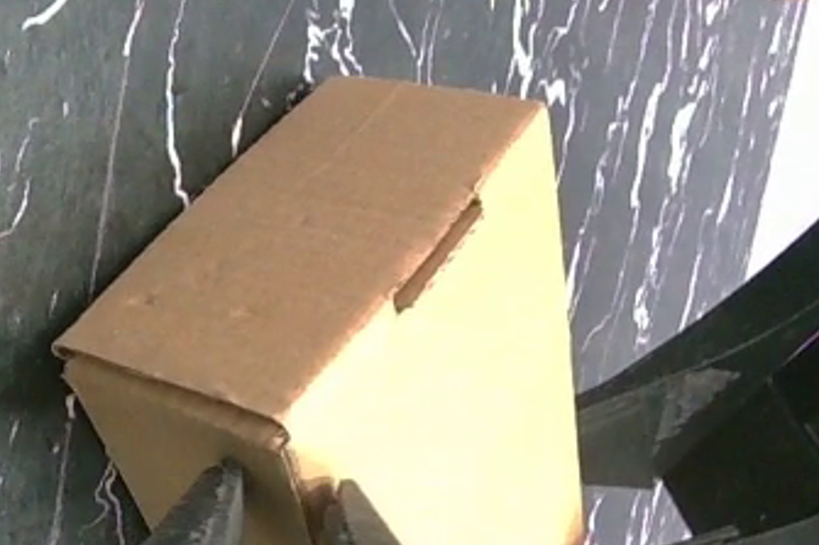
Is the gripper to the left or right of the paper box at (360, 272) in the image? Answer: left
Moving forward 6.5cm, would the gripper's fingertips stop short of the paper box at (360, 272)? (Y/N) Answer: N
